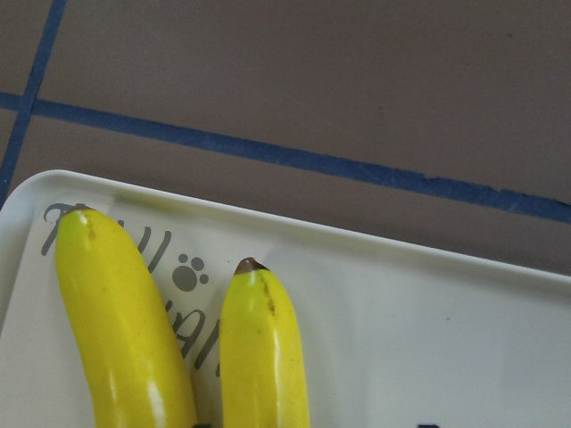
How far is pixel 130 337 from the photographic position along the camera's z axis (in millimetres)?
181

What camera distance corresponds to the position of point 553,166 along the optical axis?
19.5 cm

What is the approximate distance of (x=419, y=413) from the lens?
19.0cm

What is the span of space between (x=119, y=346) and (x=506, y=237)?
182 mm

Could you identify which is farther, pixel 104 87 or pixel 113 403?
pixel 104 87

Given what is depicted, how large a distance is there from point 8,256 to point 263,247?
0.146 meters

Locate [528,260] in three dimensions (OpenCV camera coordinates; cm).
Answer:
(11.2, 2.1, 19.2)

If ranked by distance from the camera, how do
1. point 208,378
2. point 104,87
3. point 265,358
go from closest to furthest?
point 265,358 → point 208,378 → point 104,87

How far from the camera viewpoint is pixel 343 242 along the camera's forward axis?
0.667 ft

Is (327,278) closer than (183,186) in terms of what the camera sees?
Yes

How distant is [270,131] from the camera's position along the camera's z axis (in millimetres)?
221

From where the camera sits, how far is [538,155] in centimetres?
19.7

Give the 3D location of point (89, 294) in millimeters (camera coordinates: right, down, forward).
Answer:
(-89, 35, 187)

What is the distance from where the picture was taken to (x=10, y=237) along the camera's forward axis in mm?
232

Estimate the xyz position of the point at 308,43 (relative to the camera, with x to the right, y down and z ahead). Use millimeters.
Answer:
(12, -93, 224)

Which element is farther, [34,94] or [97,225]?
[34,94]

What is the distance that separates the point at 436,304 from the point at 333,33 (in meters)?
0.149

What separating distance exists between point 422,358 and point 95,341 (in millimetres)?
148

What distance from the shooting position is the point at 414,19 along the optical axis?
0.707ft

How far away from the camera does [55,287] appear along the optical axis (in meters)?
0.228

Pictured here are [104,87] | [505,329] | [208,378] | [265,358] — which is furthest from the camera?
[104,87]

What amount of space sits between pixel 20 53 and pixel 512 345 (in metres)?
0.318

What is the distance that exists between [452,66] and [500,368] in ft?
0.481
